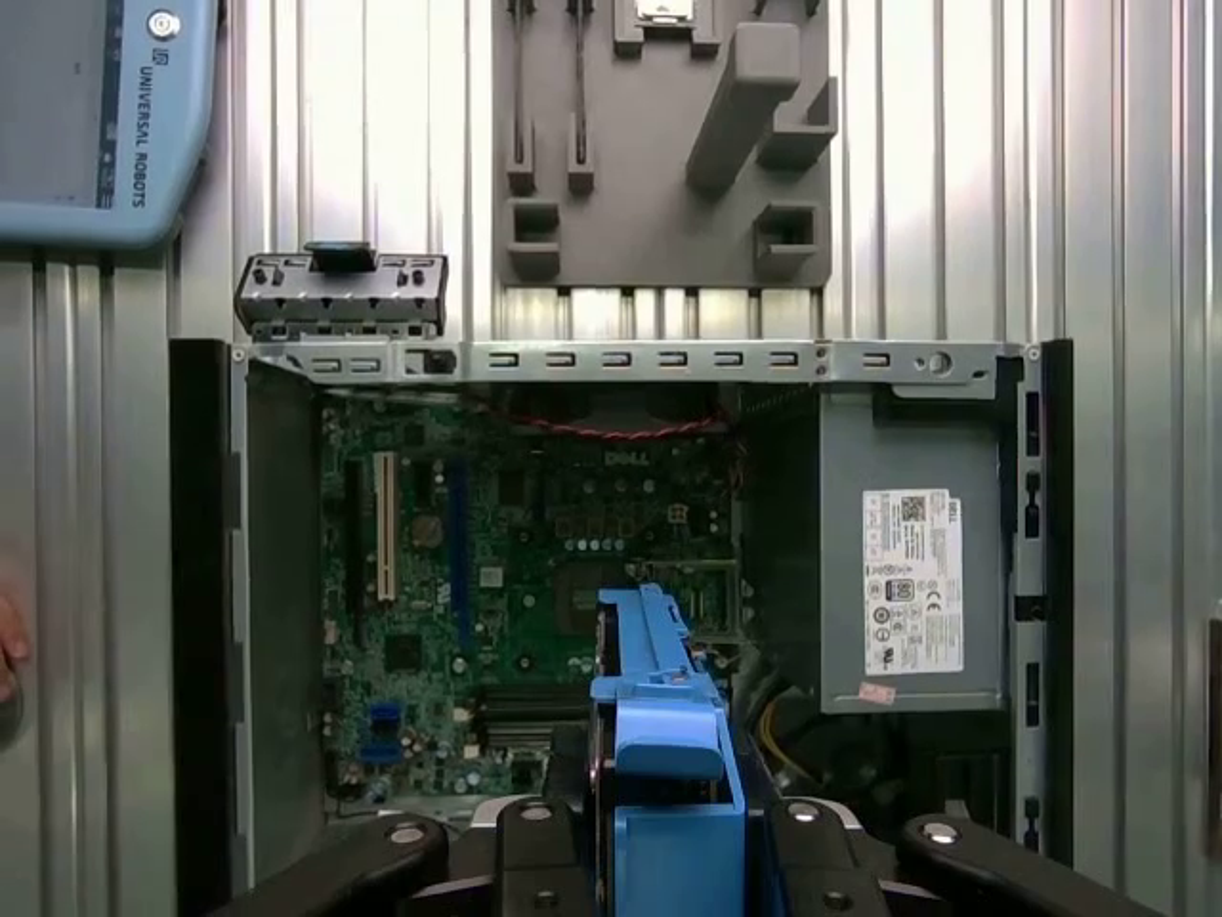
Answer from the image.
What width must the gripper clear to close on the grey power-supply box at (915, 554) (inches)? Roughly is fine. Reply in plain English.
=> Roughly 3in.
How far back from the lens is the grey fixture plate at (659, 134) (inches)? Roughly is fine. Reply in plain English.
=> It's about 18in away.
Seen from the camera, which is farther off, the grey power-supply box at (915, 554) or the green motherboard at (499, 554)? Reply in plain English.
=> I'd go with the green motherboard.
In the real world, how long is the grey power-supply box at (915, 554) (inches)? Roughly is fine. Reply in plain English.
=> Probably 5in.
